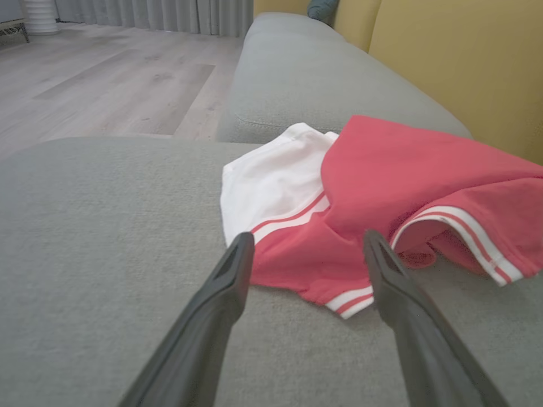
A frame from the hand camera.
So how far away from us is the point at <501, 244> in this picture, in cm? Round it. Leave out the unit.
15
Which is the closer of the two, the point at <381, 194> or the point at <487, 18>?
point at <381, 194>
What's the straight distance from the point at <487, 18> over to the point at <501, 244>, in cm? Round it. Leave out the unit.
73
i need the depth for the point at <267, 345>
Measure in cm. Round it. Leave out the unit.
15
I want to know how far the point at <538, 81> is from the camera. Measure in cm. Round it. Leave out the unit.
46
